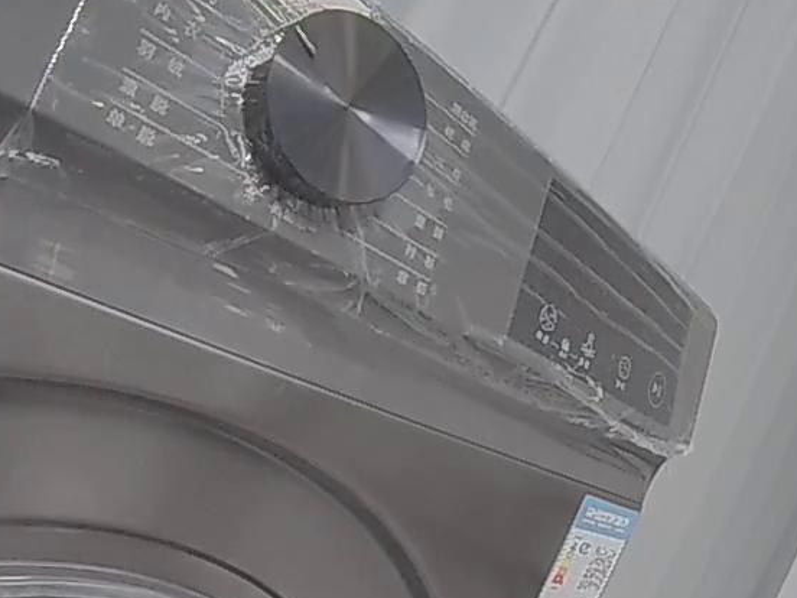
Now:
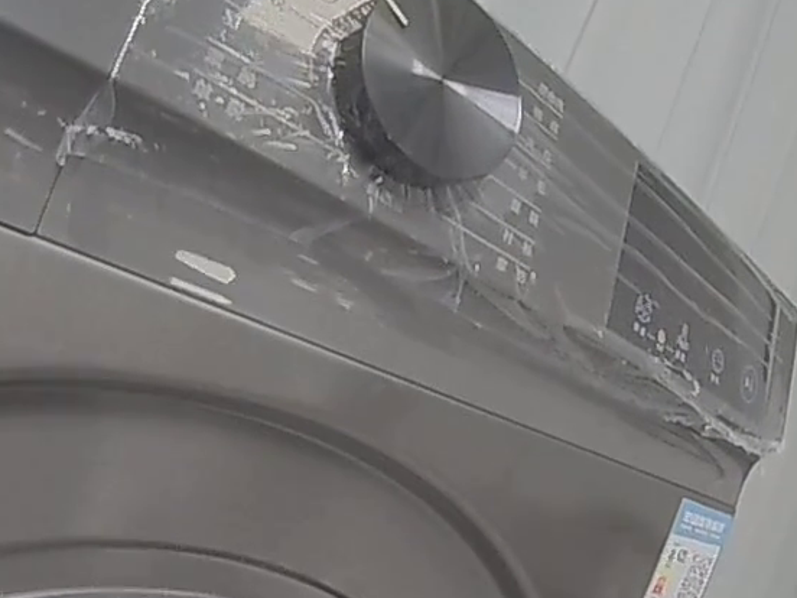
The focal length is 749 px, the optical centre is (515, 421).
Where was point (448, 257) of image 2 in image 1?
[349, 271]
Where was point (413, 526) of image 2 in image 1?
[314, 514]
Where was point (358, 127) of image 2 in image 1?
[265, 152]
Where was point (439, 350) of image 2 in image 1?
[341, 354]
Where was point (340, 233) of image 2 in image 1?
[246, 247]
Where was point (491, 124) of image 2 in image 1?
[391, 152]
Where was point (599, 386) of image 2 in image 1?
[501, 389]
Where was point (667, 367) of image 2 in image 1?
[570, 373]
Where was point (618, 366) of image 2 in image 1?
[520, 371]
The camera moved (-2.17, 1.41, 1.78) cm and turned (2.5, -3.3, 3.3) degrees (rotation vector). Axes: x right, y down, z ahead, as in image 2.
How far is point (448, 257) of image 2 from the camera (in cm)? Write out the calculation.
Same point in image 1: (349, 271)
Lens distortion: small
Without the rotation = (349, 271) rotated by (-2.5, 3.3, -3.3) degrees = (388, 315)
Parallax in x = 388 - 448 = -60 px
Pixels from centre = 388 - 515 = -127 px
Depth = (focal length × move right - pixels from centre × move ahead) / parallax = (749 × (-2.17) - (-127) × 1.78) / (-60) = (-1625.33 - (-226.06)) / (-60) = -1399.27 / (-60) = 23.3 cm
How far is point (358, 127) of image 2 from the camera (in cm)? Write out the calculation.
Same point in image 1: (265, 152)
Lens distortion: too large to triangulate
Depth by eye ≈ 19.0 cm
